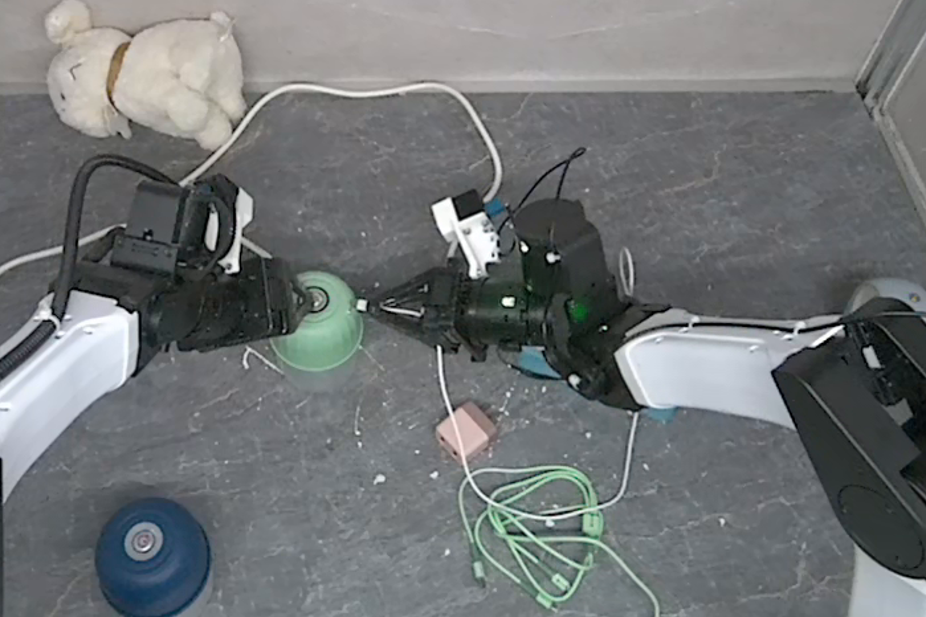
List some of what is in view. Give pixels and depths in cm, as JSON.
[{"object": "green USB cable", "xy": [539, 524], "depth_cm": 88.0}, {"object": "pink USB charger adapter", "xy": [468, 430], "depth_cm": 91.5}, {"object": "white plush teddy bear", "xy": [172, 76], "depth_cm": 111.0}]
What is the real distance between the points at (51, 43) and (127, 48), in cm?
10.0
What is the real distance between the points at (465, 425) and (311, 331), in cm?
17.3
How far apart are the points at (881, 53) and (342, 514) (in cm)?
88.9
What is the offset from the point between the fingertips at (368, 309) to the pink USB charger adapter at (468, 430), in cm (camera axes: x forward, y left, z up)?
2.5, -9.4, -11.9
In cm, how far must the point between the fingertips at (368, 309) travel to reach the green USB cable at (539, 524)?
25.0
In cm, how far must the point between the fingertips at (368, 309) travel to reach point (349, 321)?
2.2
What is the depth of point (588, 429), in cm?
94.4
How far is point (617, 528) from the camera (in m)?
0.88
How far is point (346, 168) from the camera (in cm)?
115.3
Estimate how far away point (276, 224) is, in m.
1.10
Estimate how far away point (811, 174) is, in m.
1.15
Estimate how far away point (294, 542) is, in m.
0.87
